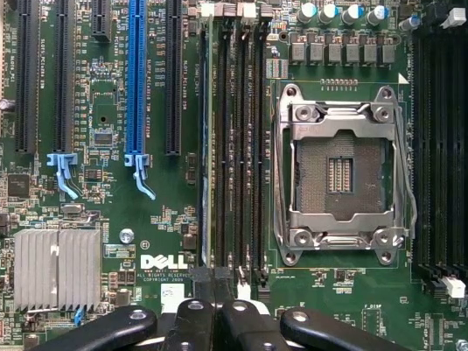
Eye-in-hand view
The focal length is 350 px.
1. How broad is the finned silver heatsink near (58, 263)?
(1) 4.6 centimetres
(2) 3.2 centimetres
1
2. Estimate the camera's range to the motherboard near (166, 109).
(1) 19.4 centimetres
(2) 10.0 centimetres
1
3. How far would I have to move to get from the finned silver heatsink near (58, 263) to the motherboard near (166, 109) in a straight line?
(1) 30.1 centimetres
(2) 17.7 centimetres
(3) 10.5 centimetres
3
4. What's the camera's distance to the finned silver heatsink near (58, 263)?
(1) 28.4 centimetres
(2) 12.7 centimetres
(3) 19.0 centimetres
3
